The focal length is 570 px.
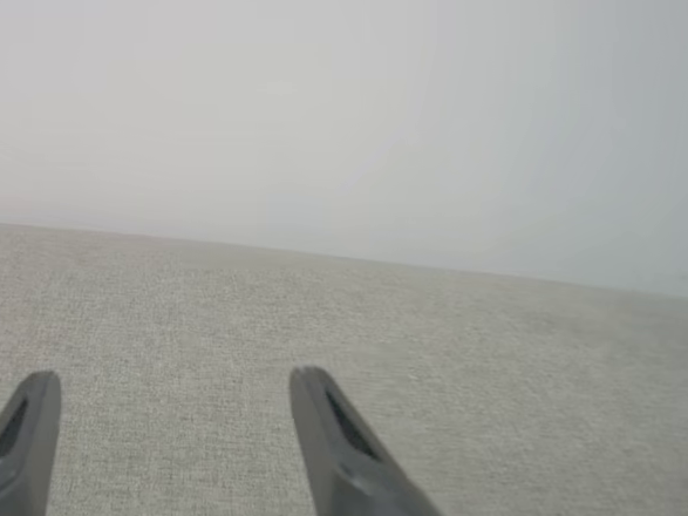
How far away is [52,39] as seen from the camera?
51.4cm

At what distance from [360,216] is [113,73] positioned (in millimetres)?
299

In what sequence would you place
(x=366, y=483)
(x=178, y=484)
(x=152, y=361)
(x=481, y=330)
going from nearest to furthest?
(x=366, y=483)
(x=178, y=484)
(x=152, y=361)
(x=481, y=330)

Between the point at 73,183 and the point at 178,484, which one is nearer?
the point at 178,484

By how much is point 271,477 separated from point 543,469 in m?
0.13

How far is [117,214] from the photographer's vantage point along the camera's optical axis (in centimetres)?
60.3

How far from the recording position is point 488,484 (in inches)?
10.52

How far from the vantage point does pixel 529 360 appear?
0.38 m

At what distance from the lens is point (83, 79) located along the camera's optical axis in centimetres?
53.8

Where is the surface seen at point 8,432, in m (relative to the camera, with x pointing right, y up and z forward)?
(-0.049, -0.025, 0.075)

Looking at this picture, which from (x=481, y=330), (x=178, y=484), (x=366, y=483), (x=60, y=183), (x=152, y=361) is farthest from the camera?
(x=60, y=183)

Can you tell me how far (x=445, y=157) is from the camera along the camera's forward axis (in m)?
0.67

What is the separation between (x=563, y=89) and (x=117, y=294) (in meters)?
0.51

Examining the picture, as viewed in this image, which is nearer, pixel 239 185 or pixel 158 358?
pixel 158 358

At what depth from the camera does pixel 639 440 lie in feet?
1.07

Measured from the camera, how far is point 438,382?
1.076 feet

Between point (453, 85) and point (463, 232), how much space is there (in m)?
0.16

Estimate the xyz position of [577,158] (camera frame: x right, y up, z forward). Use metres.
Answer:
(0.237, 0.100, 0.706)

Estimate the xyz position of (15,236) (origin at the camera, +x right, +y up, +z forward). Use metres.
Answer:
(-0.243, 0.021, 0.398)

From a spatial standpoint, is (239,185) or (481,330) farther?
(239,185)

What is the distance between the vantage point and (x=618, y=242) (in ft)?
2.52

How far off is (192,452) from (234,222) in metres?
0.43

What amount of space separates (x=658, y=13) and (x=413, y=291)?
401 mm
